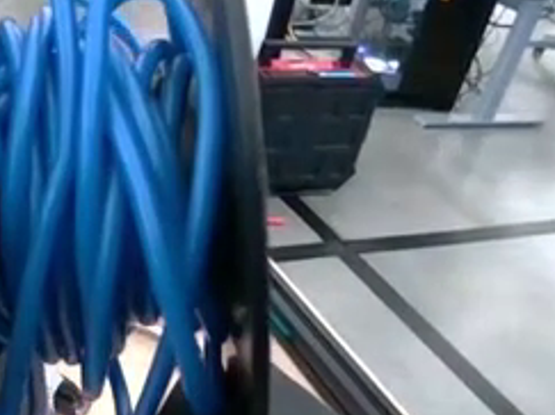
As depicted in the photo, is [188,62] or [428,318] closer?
[188,62]

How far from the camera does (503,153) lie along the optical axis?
3.111 m

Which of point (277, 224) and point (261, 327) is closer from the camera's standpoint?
point (261, 327)

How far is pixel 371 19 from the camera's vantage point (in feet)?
11.486

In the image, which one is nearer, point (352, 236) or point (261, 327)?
point (261, 327)

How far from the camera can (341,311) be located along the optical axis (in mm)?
1914

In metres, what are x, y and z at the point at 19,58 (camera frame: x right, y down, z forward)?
(-0.033, -0.019, 0.092)

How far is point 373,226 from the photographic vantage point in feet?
7.662

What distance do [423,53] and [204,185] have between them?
3276mm

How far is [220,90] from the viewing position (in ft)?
0.280

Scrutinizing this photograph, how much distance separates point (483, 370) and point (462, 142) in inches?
57.49

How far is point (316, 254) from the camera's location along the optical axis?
2.121 m

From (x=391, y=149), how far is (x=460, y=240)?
61.1cm

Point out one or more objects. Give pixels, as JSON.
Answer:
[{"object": "blue cable", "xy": [55, 192]}]

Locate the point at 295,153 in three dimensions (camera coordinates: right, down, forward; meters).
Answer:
(0.047, -0.160, 2.306)

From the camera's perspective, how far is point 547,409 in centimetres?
179.0

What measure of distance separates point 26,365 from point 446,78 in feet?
11.042

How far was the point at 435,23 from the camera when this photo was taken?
3192 mm
